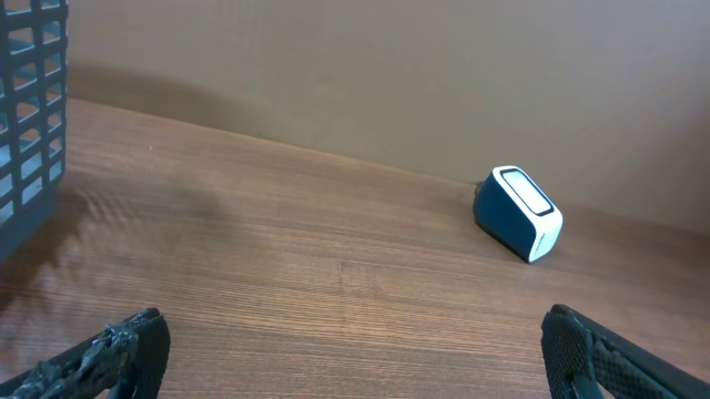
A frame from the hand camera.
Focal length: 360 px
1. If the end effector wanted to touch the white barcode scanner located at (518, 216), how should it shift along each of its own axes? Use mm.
Move 217 mm right, 160 mm down and 353 mm forward.
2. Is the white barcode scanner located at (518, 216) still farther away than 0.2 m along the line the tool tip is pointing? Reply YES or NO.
YES
